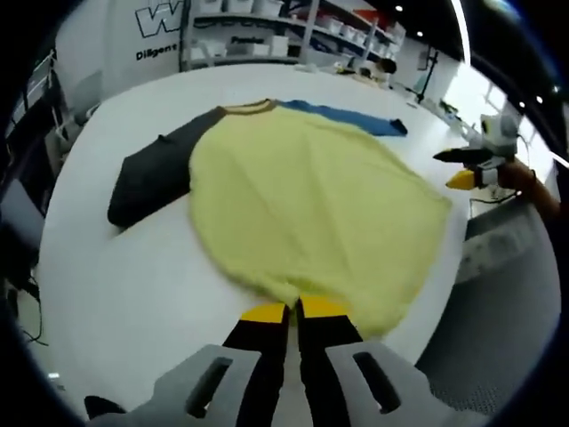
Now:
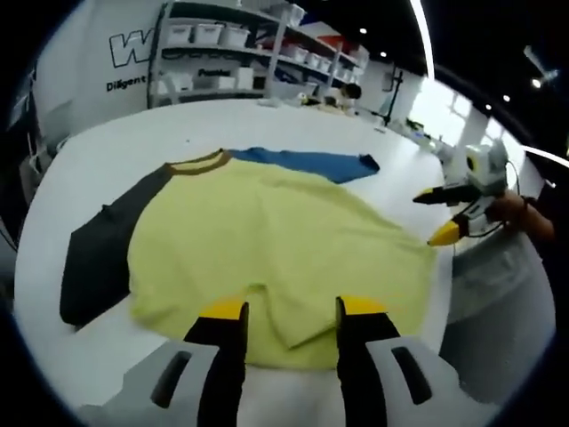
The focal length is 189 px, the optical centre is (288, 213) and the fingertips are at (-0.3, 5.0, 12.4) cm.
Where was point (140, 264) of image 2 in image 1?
[200, 172]
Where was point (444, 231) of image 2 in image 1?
[460, 175]
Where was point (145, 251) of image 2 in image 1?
[204, 165]
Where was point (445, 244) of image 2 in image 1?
[461, 188]
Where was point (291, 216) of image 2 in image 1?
[331, 150]
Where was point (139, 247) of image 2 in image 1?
[198, 162]
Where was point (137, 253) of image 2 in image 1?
[197, 165]
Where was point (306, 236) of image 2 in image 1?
[344, 165]
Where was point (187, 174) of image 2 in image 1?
[238, 115]
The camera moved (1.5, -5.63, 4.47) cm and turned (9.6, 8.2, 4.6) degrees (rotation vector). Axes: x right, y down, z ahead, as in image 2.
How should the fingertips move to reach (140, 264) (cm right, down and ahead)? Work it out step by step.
In image 1: (200, 172)
Lens distortion: too large to triangulate
Depth ≈ 13.6 cm
Right of the camera ≈ -14.2 cm
Down from the camera ≈ 5.0 cm
Offset = (right, down, depth) - fingertips = (-14.2, 5.0, 13.6) - (-0.3, 5.0, 12.4) = (-13.9, 0.0, 1.2) cm
Would the fingertips close on that exact spot? no
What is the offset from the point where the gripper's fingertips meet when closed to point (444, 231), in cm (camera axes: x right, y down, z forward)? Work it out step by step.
In image 1: (460, 175)
Lens distortion: too large to triangulate
Depth ≈ 17.9 cm
Right of the camera ≈ 19.8 cm
Down from the camera ≈ 2.4 cm
Offset = (right, down, depth) - fingertips = (19.8, 2.4, 17.9) - (-0.3, 5.0, 12.4) = (20.1, -2.6, 5.5) cm
Would the fingertips close on that exact spot? no
